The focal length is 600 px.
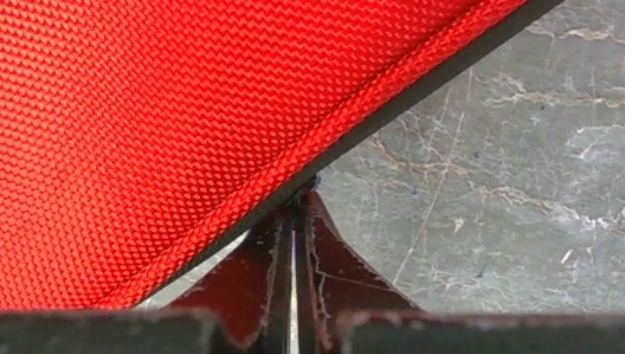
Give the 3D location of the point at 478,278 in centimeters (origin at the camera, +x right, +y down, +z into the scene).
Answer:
(5.9, 3.6, 21.8)

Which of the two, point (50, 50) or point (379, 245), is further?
point (379, 245)

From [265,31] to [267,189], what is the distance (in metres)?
0.028

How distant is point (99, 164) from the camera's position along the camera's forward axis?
106 mm

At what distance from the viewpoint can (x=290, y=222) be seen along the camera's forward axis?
12.1 cm

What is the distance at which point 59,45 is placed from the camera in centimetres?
10.2

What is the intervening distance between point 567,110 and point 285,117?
0.433ft

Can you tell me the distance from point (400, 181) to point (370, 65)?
4.45 inches

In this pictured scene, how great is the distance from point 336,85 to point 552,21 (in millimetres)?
121

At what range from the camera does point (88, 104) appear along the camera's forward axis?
0.342 feet

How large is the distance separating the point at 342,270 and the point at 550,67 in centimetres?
13.4

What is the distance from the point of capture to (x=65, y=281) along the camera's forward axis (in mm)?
113

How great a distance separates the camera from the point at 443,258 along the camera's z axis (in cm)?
21.7

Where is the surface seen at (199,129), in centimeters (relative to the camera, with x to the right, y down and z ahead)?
(-2.0, -0.8, 10.4)

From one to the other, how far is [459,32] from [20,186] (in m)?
0.083

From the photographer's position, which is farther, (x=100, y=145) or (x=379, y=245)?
(x=379, y=245)

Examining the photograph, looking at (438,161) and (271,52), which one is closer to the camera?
(271,52)

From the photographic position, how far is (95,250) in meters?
0.111

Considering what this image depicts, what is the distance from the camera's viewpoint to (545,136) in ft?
0.663

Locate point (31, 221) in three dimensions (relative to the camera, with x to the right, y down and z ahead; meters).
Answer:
(-0.052, 0.008, 0.110)

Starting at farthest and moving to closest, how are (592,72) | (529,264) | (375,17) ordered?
1. (529,264)
2. (592,72)
3. (375,17)

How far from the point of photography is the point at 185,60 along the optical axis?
3.98 inches

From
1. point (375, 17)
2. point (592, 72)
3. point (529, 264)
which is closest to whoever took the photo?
point (375, 17)
